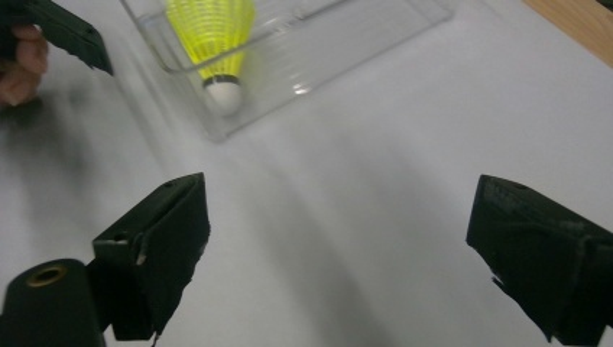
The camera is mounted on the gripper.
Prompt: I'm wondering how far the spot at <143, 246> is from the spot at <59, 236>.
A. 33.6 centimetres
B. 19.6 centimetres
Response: B

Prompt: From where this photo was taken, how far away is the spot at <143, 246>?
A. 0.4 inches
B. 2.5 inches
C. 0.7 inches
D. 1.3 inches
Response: B

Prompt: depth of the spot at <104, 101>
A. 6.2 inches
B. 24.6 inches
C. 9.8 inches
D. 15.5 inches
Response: C

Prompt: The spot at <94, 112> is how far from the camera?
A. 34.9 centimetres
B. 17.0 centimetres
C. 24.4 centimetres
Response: C

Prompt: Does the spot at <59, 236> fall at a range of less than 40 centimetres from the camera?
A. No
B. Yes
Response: B

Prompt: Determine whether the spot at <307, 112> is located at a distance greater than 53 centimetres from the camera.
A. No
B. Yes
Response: A

